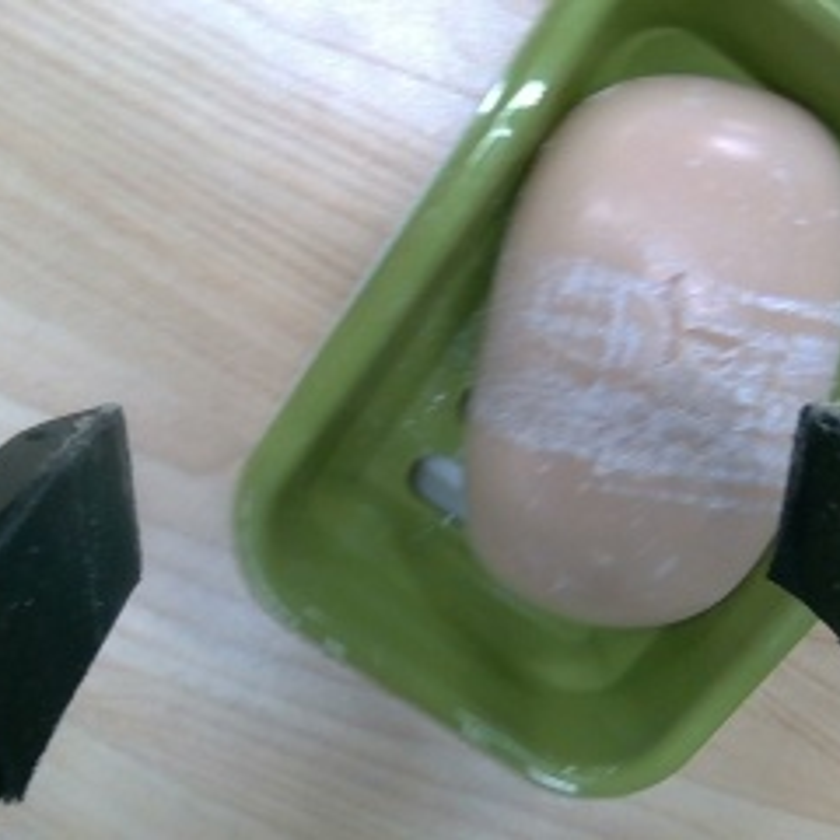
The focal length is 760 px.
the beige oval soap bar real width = 0.050 m
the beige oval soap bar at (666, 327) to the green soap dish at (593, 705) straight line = 0.071 m
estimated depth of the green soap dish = 0.138 m
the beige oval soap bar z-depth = 0.109 m
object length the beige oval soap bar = 0.085 m
